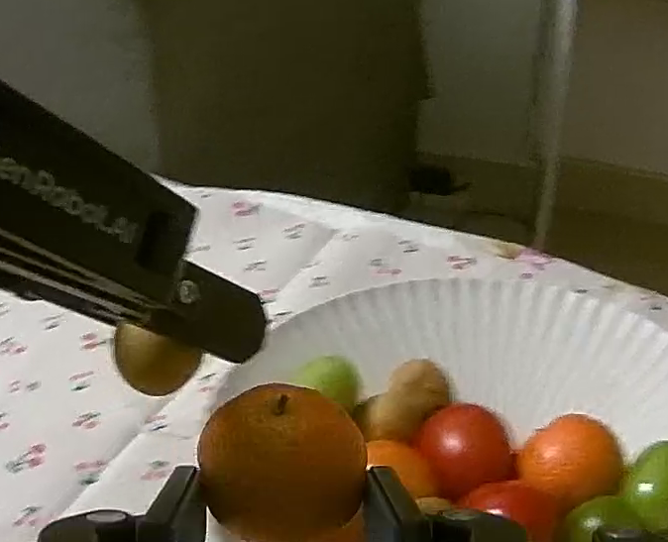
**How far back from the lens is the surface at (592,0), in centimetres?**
114.6cm.

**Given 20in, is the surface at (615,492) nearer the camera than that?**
Yes.

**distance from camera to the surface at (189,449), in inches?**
11.8in.

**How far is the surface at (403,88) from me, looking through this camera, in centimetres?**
108.8cm.

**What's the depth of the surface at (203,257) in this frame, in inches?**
17.7in.

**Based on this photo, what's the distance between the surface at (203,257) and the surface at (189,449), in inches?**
6.8in.

